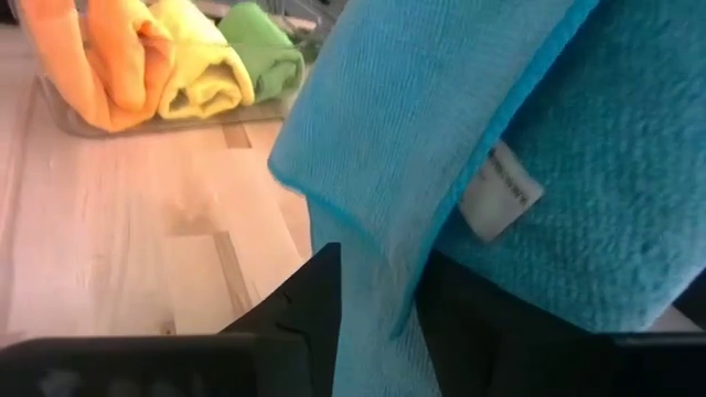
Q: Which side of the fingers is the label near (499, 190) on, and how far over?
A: Looks like 26 millimeters to the right.
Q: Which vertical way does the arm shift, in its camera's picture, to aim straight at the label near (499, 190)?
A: Shift up, then it points at the label near (499, 190).
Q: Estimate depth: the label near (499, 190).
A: Close to 90 millimeters.
